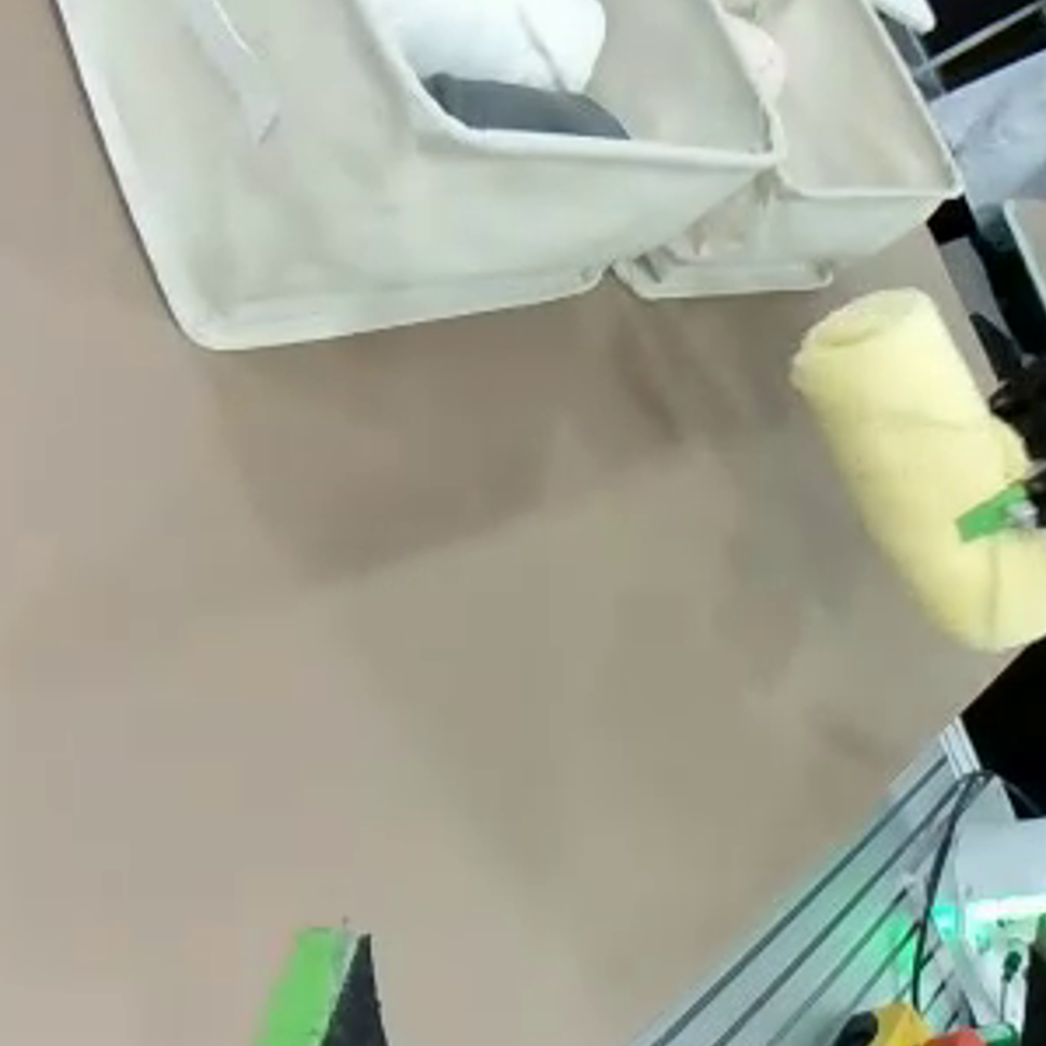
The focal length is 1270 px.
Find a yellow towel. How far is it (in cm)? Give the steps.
Pixel: (918, 449)
Endpoints: (861, 514), (1016, 434)
Span in the image = sqrt((1016 - 861)^2 + (514 - 434)^2) = 174 px
Real span: about 9.0 cm
Distance from the camera = focal length * real span / span in the image = 1270 * 9.0 / 174 = 65.7 cm
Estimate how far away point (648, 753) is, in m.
0.574
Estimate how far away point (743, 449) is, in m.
0.732
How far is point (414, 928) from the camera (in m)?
0.433
